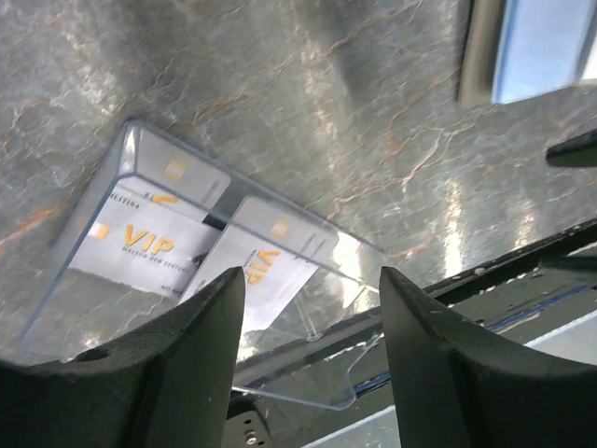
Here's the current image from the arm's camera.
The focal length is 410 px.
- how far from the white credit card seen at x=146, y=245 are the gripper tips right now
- 115mm.
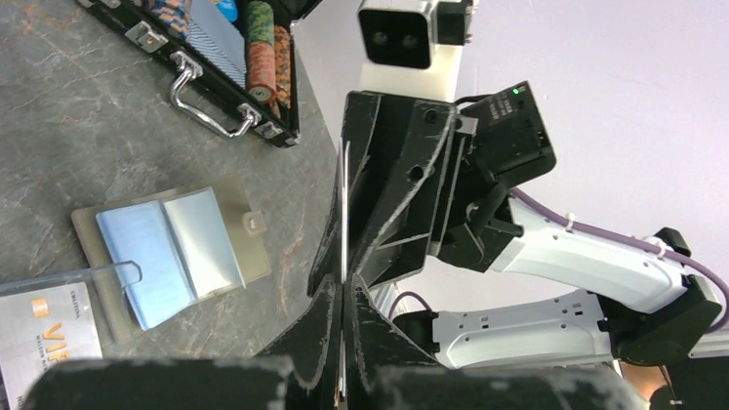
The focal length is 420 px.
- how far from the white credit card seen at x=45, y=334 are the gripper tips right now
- 220mm.
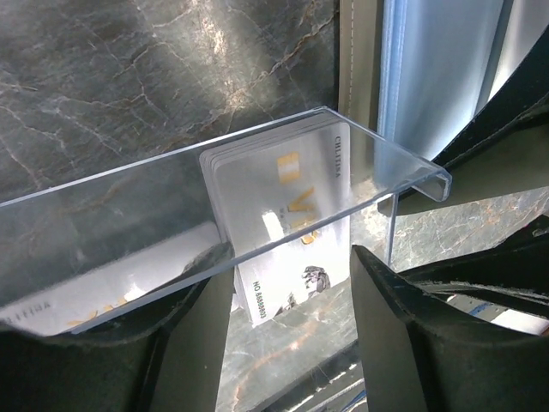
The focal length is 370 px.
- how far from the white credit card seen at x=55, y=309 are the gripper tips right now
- 91mm.
